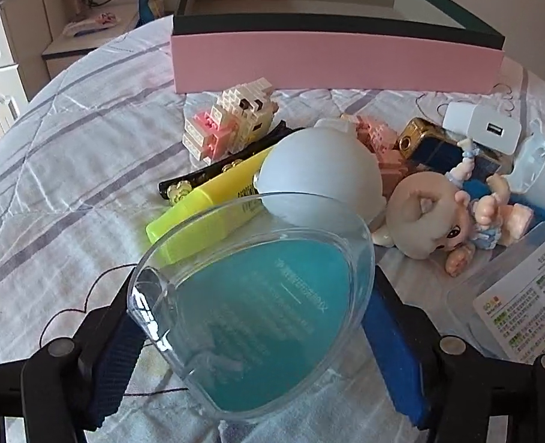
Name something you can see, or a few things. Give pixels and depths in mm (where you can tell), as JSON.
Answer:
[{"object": "bedspread", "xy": [69, 154], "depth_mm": 200}, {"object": "yellow highlighter", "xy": [201, 208]}, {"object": "pink open box", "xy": [336, 64], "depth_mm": 253}, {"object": "clear heart-shaped case", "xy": [255, 304]}, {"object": "pale dome-shaped lamp", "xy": [321, 178], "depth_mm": 130}, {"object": "clear labelled box", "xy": [536, 304]}]

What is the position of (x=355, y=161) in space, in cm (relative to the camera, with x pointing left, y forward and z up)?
(-3.1, 13.3, 2.2)

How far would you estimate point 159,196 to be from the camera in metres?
0.184

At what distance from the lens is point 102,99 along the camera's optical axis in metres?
0.241

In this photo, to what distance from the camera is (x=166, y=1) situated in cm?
118.5

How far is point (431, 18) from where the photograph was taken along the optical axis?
34.9 centimetres

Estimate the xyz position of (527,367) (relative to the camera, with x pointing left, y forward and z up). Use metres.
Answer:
(-0.064, 0.071, -0.039)

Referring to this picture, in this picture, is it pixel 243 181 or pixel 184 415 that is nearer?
pixel 184 415

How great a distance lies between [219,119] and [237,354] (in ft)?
0.412

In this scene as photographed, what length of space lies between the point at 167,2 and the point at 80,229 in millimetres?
1356

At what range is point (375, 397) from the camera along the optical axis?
124mm

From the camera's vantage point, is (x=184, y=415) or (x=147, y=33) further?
(x=147, y=33)

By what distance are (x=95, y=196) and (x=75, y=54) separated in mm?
1046

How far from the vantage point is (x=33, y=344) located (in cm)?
12.5

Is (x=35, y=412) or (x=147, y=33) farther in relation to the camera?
(x=147, y=33)

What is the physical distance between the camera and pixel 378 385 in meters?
0.127

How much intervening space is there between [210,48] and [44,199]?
147mm

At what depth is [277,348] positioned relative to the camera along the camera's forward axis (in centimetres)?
8.7
